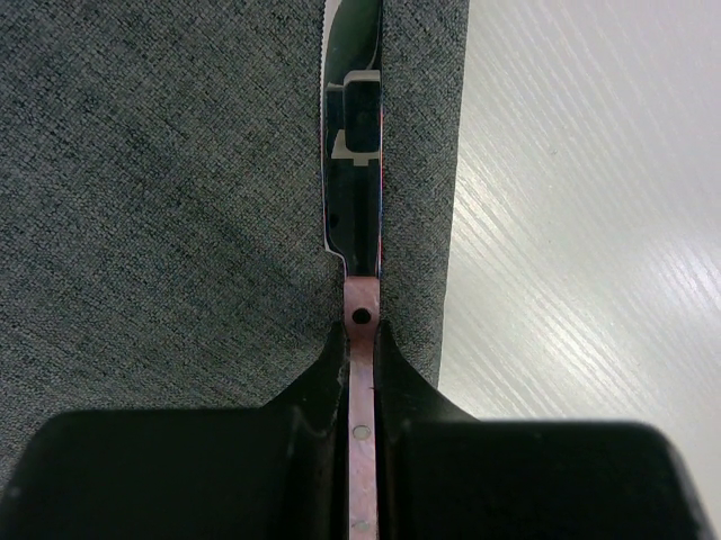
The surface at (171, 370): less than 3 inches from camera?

no

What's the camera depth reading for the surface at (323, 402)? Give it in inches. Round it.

approx. 3 inches

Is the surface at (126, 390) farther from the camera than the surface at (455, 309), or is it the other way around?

the surface at (455, 309)

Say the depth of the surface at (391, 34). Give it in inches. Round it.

approx. 5 inches

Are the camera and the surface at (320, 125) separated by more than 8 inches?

no

